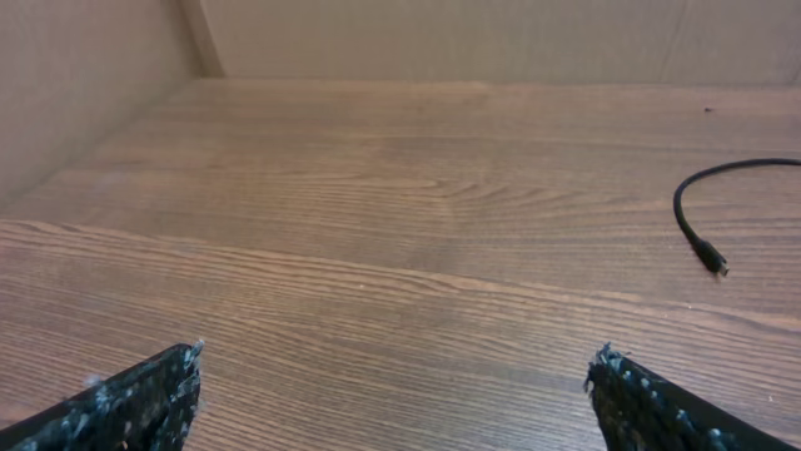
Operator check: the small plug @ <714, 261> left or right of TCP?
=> Right.
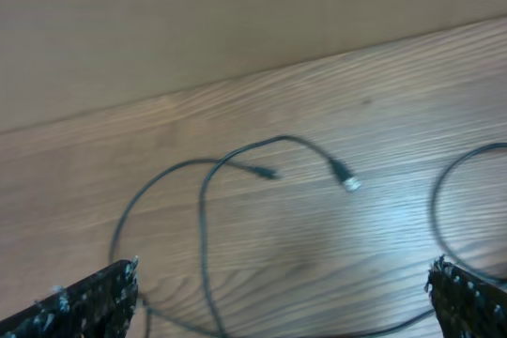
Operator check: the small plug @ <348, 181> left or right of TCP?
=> Right.
